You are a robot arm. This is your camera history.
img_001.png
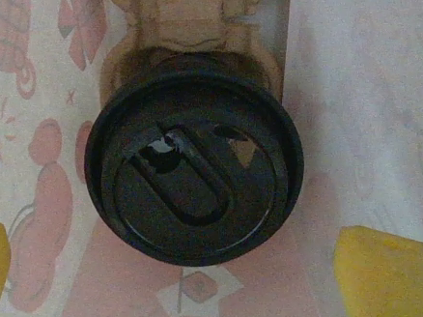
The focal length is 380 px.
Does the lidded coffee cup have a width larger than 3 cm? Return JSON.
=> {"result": true}
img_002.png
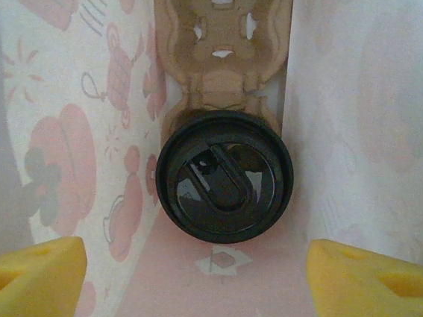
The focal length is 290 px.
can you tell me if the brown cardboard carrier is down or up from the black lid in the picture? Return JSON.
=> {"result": "up"}
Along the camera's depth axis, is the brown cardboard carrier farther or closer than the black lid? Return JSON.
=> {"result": "farther"}
